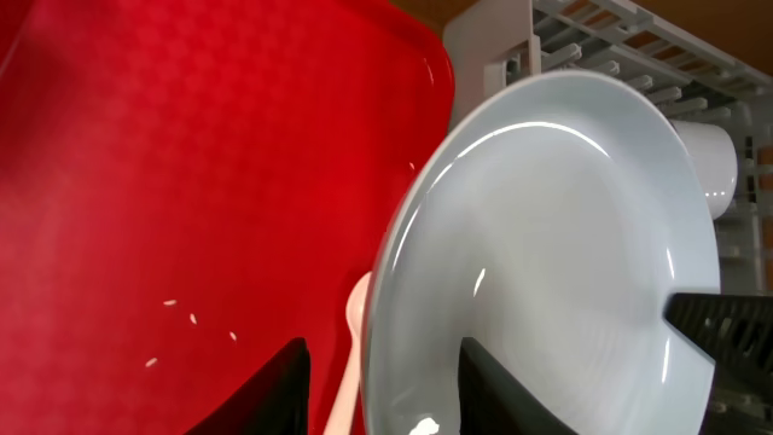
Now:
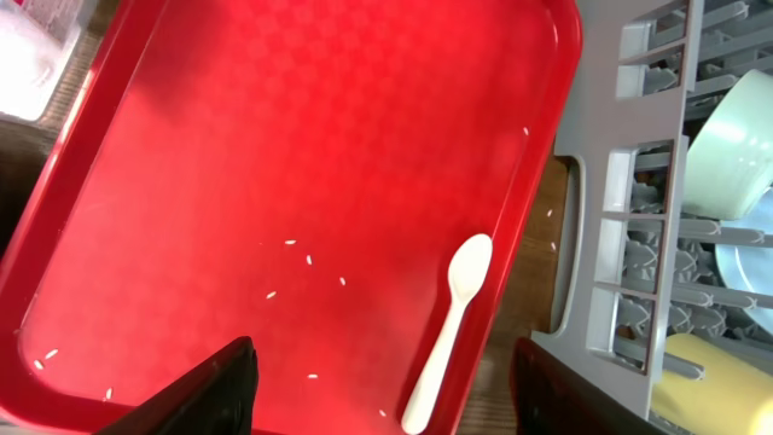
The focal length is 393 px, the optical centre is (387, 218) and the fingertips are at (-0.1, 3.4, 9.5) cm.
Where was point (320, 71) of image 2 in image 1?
[191, 126]
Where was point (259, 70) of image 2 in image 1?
[120, 130]
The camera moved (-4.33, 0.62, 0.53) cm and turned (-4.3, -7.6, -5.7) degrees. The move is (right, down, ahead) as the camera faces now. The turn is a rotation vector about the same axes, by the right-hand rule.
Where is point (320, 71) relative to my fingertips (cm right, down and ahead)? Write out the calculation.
In image 1: (191, 126)
Lens distortion: small
With the camera's turn undone = (191, 126) rotated by (4.3, 7.6, 5.7) degrees = (260, 84)
Disparity in x = 260 - 320 = -60 px
Pixels from centre = 260 - 387 = -127 px
Depth = (focal length × move right - pixels from centre × move ahead) / disparity = (393 × (-4.33) - (-127) × 0.53) / (-60) = (-1701.69 - (-67.31)) / (-60) = -1634.38 / (-60) = 27.2 cm
Right of the camera = (x - centre x) × depth / focal length = (320 - 387) × 27.2 / 393 = -4.6 cm
Down from the camera = (y - centre y) × depth / focal length = (71 - 218) × 27.2 / 393 = -10.2 cm
Offset = (right, down, depth) - fingertips = (-4.6, -10.2, 27.2) - (-0.1, 3.4, 9.5) = (-4.5, -13.6, 17.7) cm
Is that point where the fingertips would close? no
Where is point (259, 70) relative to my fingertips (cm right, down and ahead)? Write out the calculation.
In image 1: (120, 130)
Lens distortion: small
With the camera's turn undone = (120, 130) rotated by (4.3, 7.6, 5.7) degrees = (196, 84)
Disparity in x = 196 - 259 = -63 px
Pixels from centre = 196 - 387 = -191 px
Depth = (focal length × move right - pixels from centre × move ahead) / disparity = (393 × (-4.33) - (-191) × 0.53) / (-63) = (-1701.69 - (-101.23)) / (-63) = -1600.46 / (-63) = 25.4 cm
Right of the camera = (x - centre x) × depth / focal length = (259 - 387) × 25.4 / 393 = -8.3 cm
Down from the camera = (y - centre y) × depth / focal length = (70 - 218) × 25.4 / 393 = -9.6 cm
Offset = (right, down, depth) - fingertips = (-8.3, -9.6, 25.4) - (-0.1, 3.4, 9.5) = (-8.2, -13.0, 15.9) cm
Is that point where the fingertips would close? no
